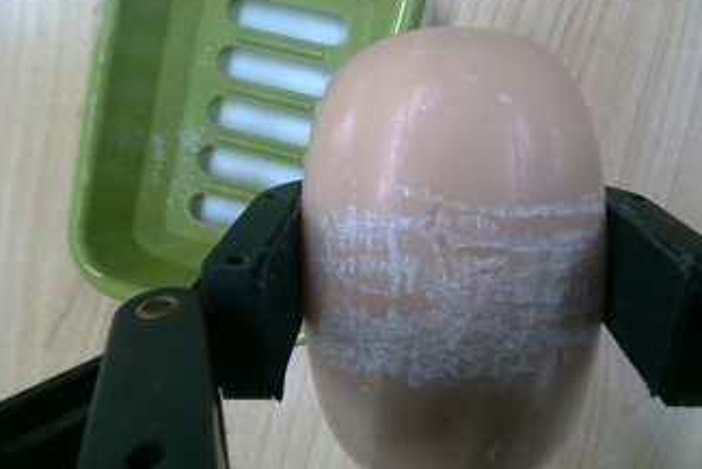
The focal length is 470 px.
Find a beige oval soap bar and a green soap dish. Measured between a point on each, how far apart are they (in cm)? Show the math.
Beige oval soap bar: at (454, 225), depth ≈ 6.5 cm
Green soap dish: at (236, 24), depth ≈ 15.4 cm
Offset across the image ≈ 8.8 cm
Depth offset = 15.4 − 6.5 = 8.9 cm
Total distance = √(offset across the image² + depth offset²) = √(8.8² + 8.9²) = 12.5 cm
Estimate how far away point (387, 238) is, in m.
0.066
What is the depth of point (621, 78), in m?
0.153
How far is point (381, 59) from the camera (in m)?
0.072
